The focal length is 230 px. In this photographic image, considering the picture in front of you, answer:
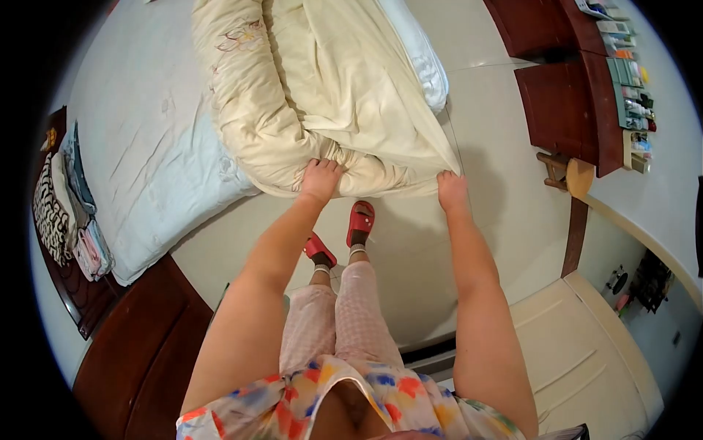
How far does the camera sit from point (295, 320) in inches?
25.93

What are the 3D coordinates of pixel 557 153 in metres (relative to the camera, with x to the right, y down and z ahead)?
(1.050, -0.415, 0.896)

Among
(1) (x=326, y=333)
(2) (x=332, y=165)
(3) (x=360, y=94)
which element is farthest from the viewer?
(1) (x=326, y=333)

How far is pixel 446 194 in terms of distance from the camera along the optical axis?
0.539 meters

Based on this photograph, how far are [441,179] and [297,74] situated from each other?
0.451 meters

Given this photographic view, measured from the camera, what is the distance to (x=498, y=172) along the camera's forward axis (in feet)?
3.219

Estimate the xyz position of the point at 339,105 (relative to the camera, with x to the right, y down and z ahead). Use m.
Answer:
(-0.070, -0.259, 0.424)

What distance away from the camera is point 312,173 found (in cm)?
49.5

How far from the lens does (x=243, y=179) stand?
57.7 cm

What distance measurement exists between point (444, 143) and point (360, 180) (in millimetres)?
237

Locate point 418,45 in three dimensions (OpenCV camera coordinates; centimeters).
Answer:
(11.7, -46.0, 42.3)

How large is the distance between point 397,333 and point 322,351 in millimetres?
1127

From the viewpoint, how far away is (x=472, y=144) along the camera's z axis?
3.048 ft

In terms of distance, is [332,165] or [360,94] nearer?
[360,94]

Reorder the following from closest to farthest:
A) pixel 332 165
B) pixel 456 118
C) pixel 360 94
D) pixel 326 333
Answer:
pixel 360 94, pixel 332 165, pixel 326 333, pixel 456 118

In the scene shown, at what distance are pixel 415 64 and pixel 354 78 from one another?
6.56 inches

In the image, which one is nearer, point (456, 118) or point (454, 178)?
point (454, 178)

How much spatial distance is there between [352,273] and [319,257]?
38.4cm

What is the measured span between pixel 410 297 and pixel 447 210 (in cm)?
97.6

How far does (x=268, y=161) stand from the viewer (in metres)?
0.416

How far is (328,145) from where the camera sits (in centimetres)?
50.1

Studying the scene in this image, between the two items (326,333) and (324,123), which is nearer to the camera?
(324,123)

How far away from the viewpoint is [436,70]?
0.449 metres
